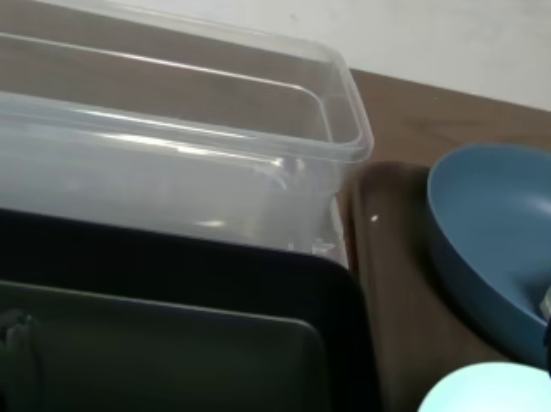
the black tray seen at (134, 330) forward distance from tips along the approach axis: 14 centimeters
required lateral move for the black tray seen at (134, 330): left
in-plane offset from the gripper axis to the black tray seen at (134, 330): 8 centimeters left, 13 centimeters down
